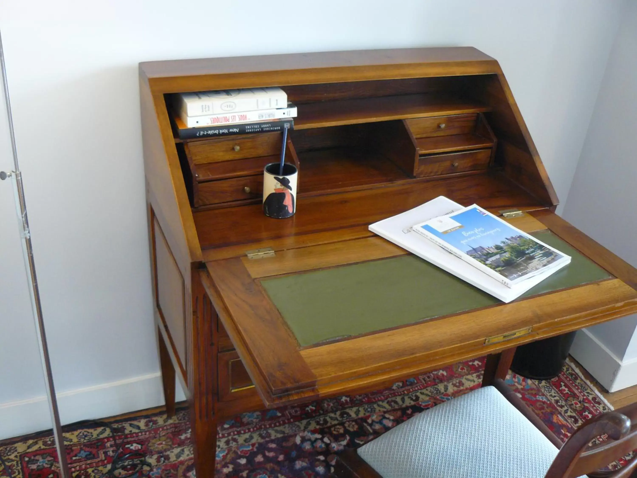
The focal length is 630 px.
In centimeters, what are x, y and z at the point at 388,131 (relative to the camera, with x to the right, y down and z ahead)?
(19, -29, 167)

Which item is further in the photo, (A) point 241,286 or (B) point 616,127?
(B) point 616,127

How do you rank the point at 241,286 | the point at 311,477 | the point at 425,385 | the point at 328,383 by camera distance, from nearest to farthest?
1. the point at 328,383
2. the point at 241,286
3. the point at 311,477
4. the point at 425,385

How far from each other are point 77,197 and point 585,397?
1.74m

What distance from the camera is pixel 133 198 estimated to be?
166 cm

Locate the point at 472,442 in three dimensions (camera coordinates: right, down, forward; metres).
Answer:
(0.31, 0.41, 1.27)

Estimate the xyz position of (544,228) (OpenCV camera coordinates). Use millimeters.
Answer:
(523, -23, 1449)

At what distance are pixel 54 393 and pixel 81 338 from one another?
416 millimetres

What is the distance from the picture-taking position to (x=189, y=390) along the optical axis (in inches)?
58.2

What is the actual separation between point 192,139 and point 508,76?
1.06m

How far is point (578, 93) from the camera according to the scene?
80.0 inches

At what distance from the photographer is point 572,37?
1.92 m

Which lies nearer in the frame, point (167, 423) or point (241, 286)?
point (241, 286)

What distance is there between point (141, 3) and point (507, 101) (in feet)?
2.99

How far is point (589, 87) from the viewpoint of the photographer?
2.03 meters

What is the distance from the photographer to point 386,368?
103 cm

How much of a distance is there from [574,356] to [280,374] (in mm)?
1689

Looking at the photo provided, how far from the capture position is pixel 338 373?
988 millimetres

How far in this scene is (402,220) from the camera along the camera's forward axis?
4.67ft

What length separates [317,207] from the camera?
58.1 inches

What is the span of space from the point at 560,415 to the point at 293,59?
4.67 feet

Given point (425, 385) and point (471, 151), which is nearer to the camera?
point (471, 151)

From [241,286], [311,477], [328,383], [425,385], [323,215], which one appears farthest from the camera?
[425,385]
